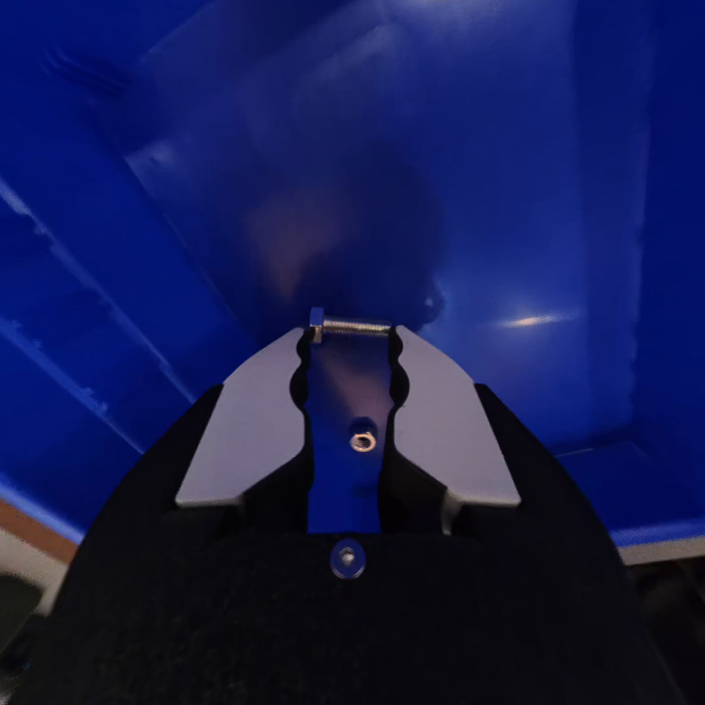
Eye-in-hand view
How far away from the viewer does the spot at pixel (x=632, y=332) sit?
That's 14.7 cm.
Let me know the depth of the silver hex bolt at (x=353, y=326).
Depth: 13.3 cm.
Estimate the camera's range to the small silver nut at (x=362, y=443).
Looks like 19.3 cm.
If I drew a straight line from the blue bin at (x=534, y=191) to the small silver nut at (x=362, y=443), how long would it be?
I'd say 15.9 cm.
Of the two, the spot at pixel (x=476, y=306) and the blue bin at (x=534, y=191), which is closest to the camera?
Should be the blue bin at (x=534, y=191).
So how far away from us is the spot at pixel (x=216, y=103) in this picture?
Roughly 10.9 cm from the viewpoint.
